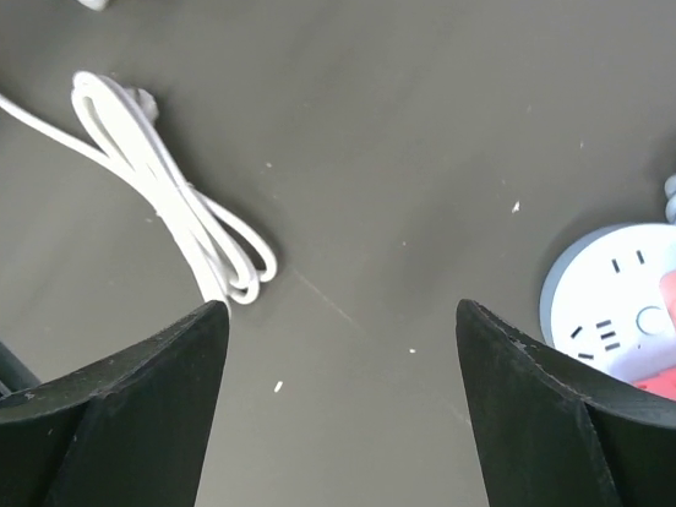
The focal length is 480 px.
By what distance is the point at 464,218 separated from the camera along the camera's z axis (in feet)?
0.94

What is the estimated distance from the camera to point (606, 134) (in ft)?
0.88

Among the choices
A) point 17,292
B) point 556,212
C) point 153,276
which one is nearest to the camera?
point 556,212

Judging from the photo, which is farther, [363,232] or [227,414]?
[227,414]

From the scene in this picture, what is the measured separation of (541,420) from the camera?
8.3cm

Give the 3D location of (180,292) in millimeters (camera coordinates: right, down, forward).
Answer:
(-105, 26, 325)

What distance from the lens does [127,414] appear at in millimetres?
83

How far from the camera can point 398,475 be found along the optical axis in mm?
298

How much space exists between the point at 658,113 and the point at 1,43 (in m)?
0.44

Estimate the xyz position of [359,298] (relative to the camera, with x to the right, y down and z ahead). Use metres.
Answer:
(0.014, 0.028, 0.301)

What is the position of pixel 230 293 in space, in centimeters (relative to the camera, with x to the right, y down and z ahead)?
(-6.7, 2.5, 30.5)

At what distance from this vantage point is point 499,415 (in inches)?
4.18

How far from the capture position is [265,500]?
1.039 feet

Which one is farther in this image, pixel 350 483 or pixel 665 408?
pixel 350 483

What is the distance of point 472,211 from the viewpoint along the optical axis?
285 millimetres

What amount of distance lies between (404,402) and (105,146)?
0.25 meters

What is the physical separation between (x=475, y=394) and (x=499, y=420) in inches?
0.76

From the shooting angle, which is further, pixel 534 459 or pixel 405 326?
pixel 405 326

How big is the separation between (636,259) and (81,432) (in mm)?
257

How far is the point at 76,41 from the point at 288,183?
0.614ft

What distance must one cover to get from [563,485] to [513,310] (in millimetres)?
218

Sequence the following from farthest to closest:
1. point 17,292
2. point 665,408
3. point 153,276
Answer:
point 17,292 > point 153,276 > point 665,408

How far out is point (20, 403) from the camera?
0.07 metres
